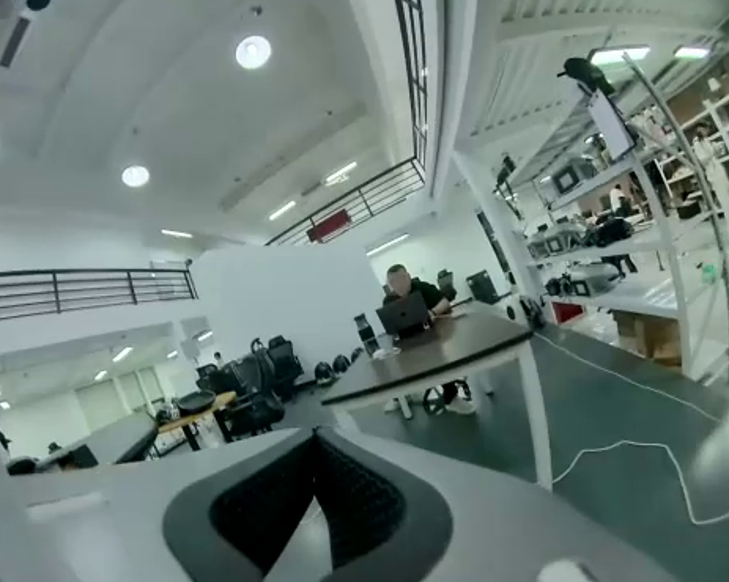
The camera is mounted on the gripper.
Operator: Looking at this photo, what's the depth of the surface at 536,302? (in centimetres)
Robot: 235.4 cm or so.
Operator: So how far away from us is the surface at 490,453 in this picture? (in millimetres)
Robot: Close to 1190 mm.
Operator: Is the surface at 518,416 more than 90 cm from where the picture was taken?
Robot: Yes.
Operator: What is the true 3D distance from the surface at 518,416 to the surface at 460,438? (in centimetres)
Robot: Best guess: 43.4 cm.
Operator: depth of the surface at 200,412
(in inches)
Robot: It's about 61.1 in away.
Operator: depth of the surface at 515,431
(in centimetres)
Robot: Maybe 127.9 cm.
